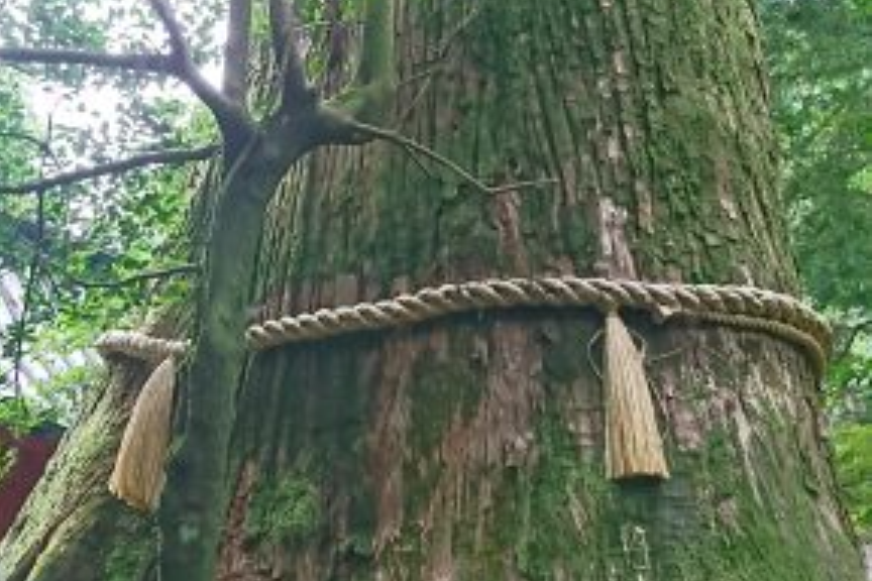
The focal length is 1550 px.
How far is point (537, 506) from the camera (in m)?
4.204
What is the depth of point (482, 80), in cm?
524.4
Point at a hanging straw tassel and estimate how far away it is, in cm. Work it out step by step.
Location: (628, 410)
Edge pixels: (613, 310), (640, 476)
Apparent size = √((640 - 613)² + (476 - 310)²) = 168 px
True size ≈ 45.7 cm
Depth = focal length · true size / apparent size = 1550 · 45.7 / 168 = 421.6 cm
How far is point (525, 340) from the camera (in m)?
4.544
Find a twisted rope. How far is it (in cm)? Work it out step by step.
Location: (522, 298)
Edge pixels: (98, 346), (806, 304)
Apparent size = √((806 - 98)² + (346 - 304)²) = 709 px
True size ≈ 209.8 cm
Depth = focal length · true size / apparent size = 1550 · 209.8 / 709 = 458.7 cm
